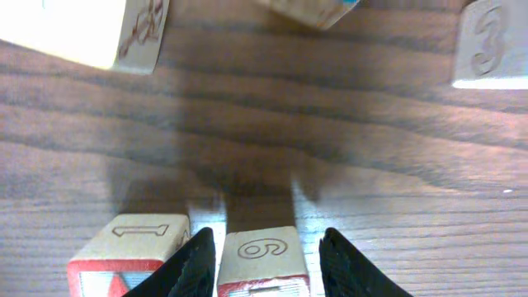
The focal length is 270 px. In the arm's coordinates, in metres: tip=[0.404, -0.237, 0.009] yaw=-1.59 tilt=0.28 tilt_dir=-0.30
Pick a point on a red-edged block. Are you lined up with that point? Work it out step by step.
Red-edged block: at (263, 256)
Spot straight below the gripper: (263, 243)
Offset right in the image: about -0.001 m
Offset up in the image: about -0.003 m
Image right, in the arm's axes = (cos(yaw), sin(yaw)) = (cos(-1.59), sin(-1.59)) = (-0.019, -1.000)
Image up, in the arm's axes = (-sin(yaw), cos(yaw)) = (1.000, -0.019)
Move = offset right * image right + offset up * image up = -0.001 * (-0.019, -1.000) + (-0.003) * (1.000, -0.019) = (-0.003, 0.001) m
Target = tip + move = (0.404, -0.237) + (-0.003, 0.001) = (0.401, -0.236) m
Length of the move = sqrt((-0.003)^2 + 0.001^2) = 0.003 m
Lined up (within 0.02 m)? 0.003 < 0.02, so yes
